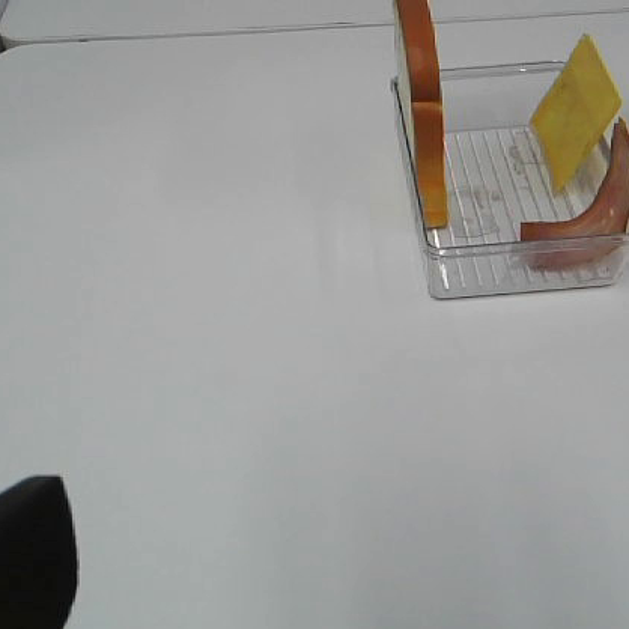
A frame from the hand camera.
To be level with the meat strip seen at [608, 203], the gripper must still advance 36.2 cm.
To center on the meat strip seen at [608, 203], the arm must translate right.
